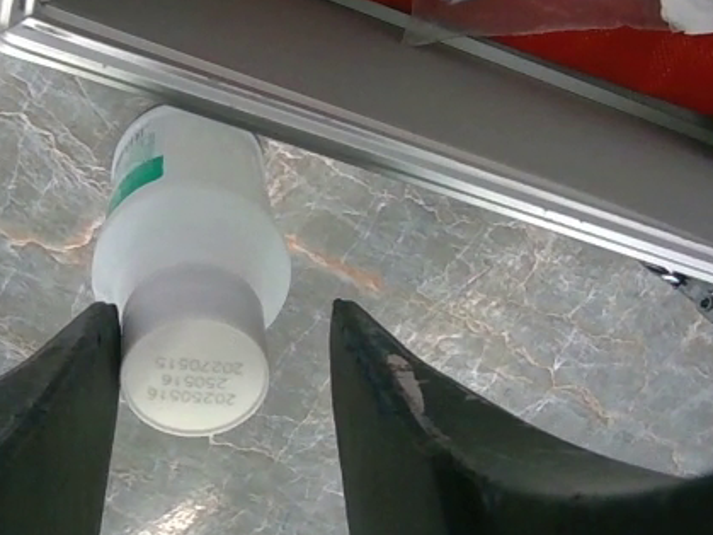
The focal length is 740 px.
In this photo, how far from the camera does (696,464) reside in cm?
32.0

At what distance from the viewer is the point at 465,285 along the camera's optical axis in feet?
0.844

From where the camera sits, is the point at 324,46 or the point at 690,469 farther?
the point at 690,469

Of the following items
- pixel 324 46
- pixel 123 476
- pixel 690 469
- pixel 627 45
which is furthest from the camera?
pixel 690 469

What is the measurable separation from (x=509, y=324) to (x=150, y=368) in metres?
0.169

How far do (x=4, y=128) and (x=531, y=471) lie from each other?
7.30 inches

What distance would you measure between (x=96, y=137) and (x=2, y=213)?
0.132 feet

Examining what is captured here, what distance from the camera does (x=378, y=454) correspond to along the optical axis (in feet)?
0.329

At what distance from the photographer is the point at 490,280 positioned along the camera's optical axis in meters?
0.258

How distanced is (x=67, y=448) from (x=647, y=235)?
0.086 meters

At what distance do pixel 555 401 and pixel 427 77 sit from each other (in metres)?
0.177

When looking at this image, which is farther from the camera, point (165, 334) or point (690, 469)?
point (690, 469)

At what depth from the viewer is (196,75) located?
91 millimetres

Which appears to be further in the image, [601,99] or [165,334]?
[601,99]

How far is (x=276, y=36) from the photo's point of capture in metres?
0.124

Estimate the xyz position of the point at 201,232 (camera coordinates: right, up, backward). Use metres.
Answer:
(-0.029, 0.007, -0.135)

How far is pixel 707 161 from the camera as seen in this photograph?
0.186m

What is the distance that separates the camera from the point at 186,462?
0.278m

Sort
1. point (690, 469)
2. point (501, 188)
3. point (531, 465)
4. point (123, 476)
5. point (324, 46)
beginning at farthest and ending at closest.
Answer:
point (690, 469) → point (123, 476) → point (324, 46) → point (501, 188) → point (531, 465)

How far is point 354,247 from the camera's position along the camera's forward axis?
9.55 inches

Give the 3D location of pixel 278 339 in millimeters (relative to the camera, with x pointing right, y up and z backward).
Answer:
(-28, -25, -256)

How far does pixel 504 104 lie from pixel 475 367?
0.143m

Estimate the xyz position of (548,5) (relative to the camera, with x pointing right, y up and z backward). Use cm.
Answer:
(4.5, 6.3, -18.3)
